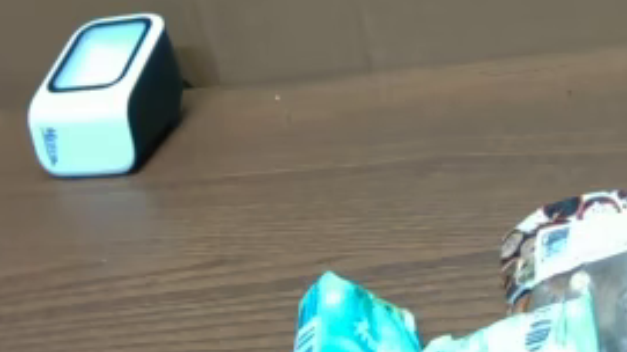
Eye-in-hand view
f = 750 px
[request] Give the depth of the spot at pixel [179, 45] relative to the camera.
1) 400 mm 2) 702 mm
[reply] 2)
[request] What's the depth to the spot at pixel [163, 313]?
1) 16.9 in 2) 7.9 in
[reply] 1)
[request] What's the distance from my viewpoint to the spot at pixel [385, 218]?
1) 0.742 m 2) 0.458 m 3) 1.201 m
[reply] 2)
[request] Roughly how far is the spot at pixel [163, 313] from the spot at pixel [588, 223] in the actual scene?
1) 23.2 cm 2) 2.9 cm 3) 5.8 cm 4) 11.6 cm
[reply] 1)
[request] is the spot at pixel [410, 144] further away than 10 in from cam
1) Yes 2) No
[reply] 1)
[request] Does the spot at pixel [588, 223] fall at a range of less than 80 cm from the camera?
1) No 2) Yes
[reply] 2)
